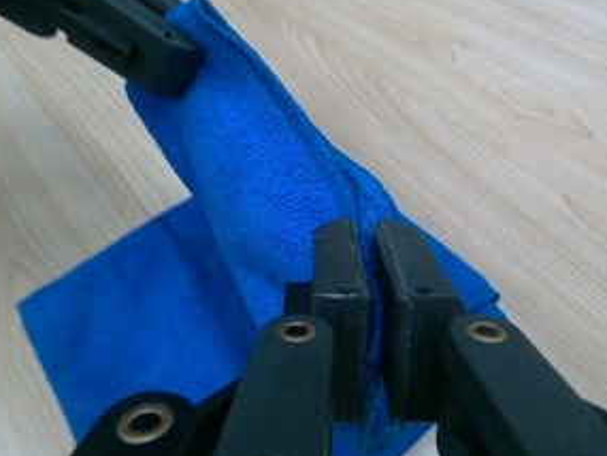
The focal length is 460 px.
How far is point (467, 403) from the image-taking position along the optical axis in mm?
60

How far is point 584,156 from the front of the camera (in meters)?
0.243

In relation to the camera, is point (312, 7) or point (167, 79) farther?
point (312, 7)

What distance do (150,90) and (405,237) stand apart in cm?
10.1

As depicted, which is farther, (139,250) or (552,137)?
(552,137)

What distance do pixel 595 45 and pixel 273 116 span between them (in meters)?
0.281

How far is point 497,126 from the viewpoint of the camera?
10.35 inches

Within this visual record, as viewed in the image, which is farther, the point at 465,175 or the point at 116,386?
the point at 465,175

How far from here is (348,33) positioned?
33.5cm

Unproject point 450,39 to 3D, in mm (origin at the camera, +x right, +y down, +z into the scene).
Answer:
(103, -132, 319)

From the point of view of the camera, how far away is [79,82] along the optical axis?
32.8 cm

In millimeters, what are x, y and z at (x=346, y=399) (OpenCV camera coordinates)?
(7, 28, 76)

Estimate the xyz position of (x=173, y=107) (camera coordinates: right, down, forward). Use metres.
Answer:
(-0.044, -0.041, 0.158)

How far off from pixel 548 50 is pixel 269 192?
0.277 metres

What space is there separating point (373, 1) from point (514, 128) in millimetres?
170

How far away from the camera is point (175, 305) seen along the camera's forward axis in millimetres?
212

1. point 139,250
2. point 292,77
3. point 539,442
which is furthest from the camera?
point 292,77

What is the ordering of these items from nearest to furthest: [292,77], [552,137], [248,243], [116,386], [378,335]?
[378,335]
[248,243]
[116,386]
[552,137]
[292,77]

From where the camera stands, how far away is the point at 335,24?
0.343m

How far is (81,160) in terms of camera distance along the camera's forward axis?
27.8 cm

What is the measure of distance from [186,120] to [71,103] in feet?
0.667

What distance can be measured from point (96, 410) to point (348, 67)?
24.6cm

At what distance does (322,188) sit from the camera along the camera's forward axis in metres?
0.111
